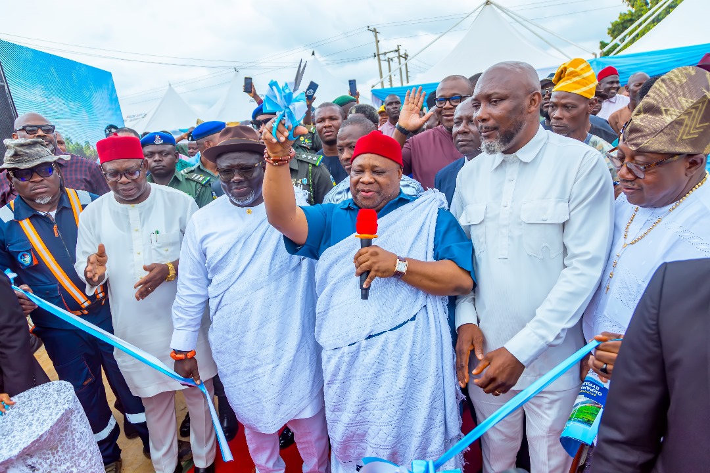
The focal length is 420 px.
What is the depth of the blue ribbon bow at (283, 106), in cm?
185.4
